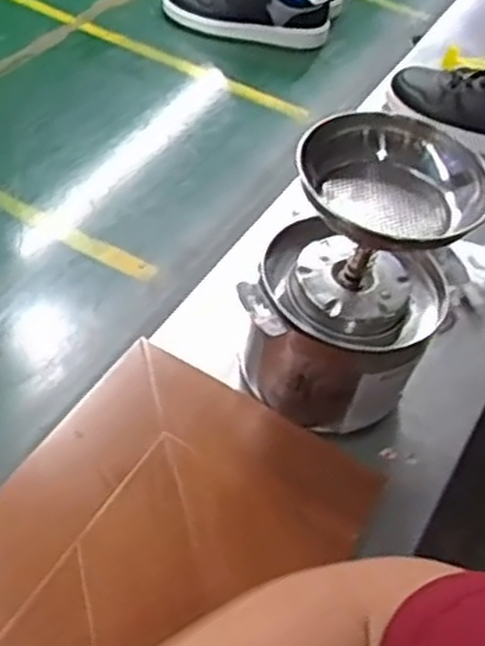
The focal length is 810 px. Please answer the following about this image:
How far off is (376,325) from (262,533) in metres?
0.173

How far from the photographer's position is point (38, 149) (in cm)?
93.0

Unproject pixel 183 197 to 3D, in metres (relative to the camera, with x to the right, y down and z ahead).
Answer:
(-0.067, -0.140, 0.905)

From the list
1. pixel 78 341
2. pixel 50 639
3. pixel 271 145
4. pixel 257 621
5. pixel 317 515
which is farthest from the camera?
pixel 271 145

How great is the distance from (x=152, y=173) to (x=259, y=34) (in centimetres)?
34.1

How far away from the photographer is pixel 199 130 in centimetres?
99.8

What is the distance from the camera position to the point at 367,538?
61.0 centimetres

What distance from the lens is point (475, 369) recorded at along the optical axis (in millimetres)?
737

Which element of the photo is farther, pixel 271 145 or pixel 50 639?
pixel 271 145

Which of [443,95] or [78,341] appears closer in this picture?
[78,341]

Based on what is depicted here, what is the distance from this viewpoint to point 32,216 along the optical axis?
828 millimetres

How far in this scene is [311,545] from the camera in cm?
58.6

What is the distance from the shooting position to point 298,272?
62.9 cm

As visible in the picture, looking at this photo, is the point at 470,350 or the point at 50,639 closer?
the point at 50,639

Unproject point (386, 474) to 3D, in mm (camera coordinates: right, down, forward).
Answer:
(112, 119, 651)

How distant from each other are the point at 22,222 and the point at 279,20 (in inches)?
20.71

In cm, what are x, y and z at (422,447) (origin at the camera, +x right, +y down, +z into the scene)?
(14.4, 10.1, 67.3)

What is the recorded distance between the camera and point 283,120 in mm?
1035

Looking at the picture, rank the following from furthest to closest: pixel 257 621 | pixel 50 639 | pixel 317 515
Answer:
1. pixel 317 515
2. pixel 50 639
3. pixel 257 621

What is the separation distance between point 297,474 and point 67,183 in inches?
17.58

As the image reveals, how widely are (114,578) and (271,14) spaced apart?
85.7 cm

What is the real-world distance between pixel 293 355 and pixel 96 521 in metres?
0.187

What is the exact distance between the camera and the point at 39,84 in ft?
3.299
